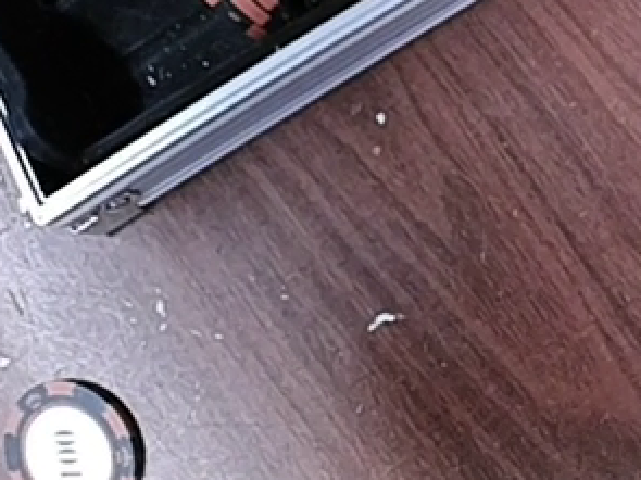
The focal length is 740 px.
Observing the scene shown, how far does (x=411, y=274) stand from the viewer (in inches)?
6.88

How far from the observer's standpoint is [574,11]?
0.173 m

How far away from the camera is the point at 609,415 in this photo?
0.164m

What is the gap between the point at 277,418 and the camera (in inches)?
6.97

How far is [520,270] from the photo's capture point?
0.559 ft

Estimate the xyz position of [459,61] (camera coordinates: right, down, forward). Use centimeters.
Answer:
(3.5, -4.4, 17.7)

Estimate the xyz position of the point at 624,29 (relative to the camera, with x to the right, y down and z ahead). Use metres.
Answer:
(0.077, -0.052, 0.170)

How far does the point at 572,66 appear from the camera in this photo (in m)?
0.172

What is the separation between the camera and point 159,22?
0.184m

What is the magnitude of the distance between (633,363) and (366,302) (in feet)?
0.217

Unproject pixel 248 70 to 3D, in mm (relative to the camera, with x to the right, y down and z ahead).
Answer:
(-15, -35, 151)

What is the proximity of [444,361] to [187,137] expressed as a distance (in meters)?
0.078

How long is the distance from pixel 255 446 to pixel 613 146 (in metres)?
0.114

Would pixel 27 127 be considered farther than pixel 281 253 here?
No

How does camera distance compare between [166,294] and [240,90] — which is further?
[166,294]

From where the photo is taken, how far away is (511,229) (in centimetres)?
17.2

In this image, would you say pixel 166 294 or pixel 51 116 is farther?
pixel 166 294

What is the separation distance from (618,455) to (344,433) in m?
0.066

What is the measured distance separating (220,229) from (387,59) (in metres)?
0.059

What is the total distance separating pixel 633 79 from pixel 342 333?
0.313 ft

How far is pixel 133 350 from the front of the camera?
0.184 meters
